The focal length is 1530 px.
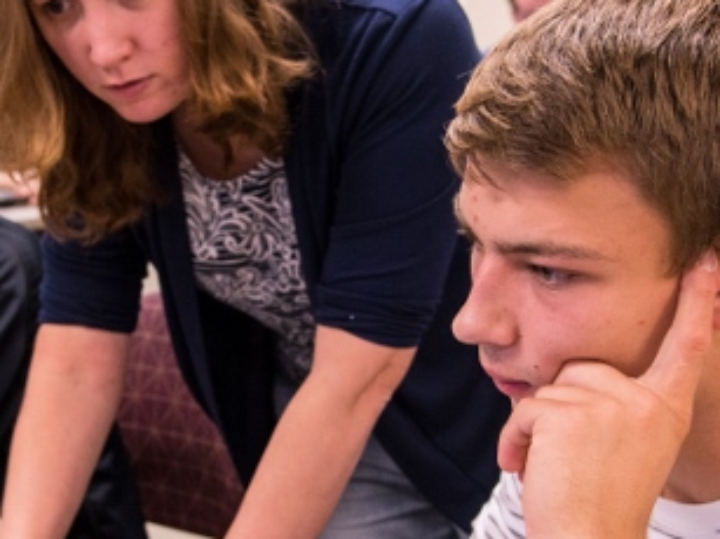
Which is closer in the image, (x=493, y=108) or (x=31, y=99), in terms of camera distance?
(x=493, y=108)

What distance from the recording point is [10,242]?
1.93 meters

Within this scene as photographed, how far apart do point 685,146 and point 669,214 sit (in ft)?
0.14

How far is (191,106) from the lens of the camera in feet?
4.73

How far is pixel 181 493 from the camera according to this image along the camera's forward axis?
6.79 ft

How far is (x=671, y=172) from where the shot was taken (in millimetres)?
966

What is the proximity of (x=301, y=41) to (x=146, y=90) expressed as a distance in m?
0.16

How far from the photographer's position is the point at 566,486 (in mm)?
911

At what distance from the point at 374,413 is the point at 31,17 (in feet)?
1.62

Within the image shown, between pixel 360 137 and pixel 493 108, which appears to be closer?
pixel 493 108

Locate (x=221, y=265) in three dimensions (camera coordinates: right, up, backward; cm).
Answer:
(-14, 0, -160)

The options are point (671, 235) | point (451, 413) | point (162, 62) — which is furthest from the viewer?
point (451, 413)

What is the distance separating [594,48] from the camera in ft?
3.25

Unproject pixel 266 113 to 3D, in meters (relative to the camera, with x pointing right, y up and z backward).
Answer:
(-0.09, 0.14, -1.44)

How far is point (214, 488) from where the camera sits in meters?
2.02

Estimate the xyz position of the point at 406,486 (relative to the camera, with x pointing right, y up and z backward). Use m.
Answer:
(0.05, -0.24, -1.72)

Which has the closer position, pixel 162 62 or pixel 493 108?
pixel 493 108

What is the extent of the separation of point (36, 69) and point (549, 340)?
2.34 feet

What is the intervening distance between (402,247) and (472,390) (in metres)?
0.30

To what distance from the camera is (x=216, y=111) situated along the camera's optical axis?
55.3 inches

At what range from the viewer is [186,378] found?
1.80 m

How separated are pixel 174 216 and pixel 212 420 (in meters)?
0.35

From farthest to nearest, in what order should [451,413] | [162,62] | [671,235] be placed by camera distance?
[451,413] → [162,62] → [671,235]
